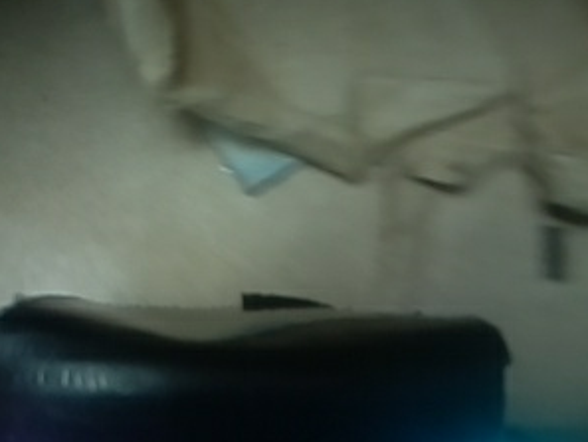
depth to point 331,74 (cm): 8.9
depth to point 553,322 (cm): 8.8
depth to point 98,90 (cm): 8.7
depth to point 535,399 (cm): 8.6
